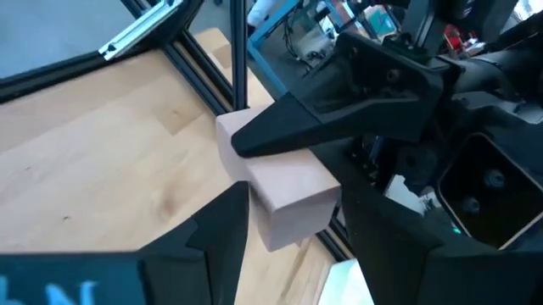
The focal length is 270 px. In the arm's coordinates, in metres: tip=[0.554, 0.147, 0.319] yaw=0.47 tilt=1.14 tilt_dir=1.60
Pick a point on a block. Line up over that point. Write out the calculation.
Block: pixel (294, 191)
Spot straight below the gripper: (296, 196)
Error right in the image ≈ -0.004 m
Error up in the image ≈ 0.000 m
Image right, in the arm's axes = (cos(yaw), sin(yaw)) = (cos(0.47), sin(0.47)) = (0.892, 0.453)
Image up, in the arm's axes = (-sin(yaw), cos(yaw)) = (-0.453, 0.892)
Move = error right × image right + error up × image up = -0.004 × (0.892, 0.453) + 0.000 × (-0.453, 0.892) = (-0.004, -0.002) m
Target = tip + move = (0.554, 0.147) + (-0.004, -0.002) = (0.550, 0.145) m
Length of the move = √((-0.004)² + (-0.002)²) = 0.004 m
Lined up already (within 0.02 m)? 0.004 < 0.02, so yes
